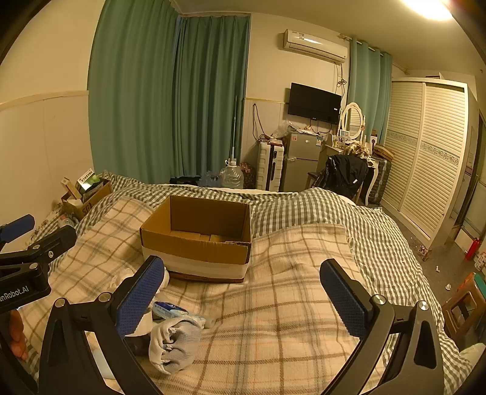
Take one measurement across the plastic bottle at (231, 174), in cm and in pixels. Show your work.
True size ≈ 23.9 cm
Opposite edges: (220, 176), (242, 173)
Size in the image = √((242 − 220)² + (176 − 173)²) = 22 px
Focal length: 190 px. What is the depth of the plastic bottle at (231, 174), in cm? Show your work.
Distance = focal length × true size ÷ size in the image = 190 × 23.9 ÷ 22 = 206.4 cm
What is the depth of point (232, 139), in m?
2.408
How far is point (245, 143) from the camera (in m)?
2.397
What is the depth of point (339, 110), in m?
2.084
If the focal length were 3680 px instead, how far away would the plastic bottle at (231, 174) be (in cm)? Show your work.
Distance = focal length × true size ÷ size in the image = 3680 × 23.9 ÷ 22 = 3997.8 cm
